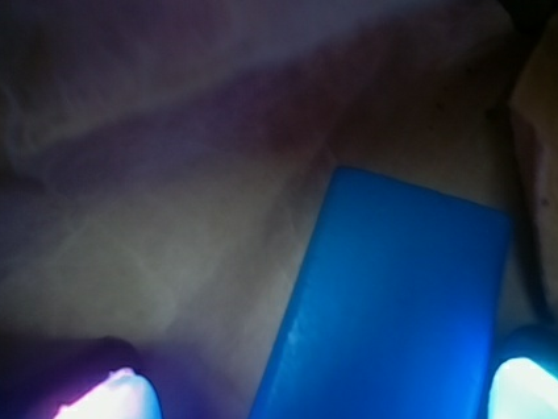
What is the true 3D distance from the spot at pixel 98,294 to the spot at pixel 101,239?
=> about 0.9 cm
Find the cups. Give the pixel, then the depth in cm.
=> not in the image
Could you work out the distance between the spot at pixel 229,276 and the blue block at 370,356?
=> about 2.9 cm
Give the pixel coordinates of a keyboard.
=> can't see any keyboard
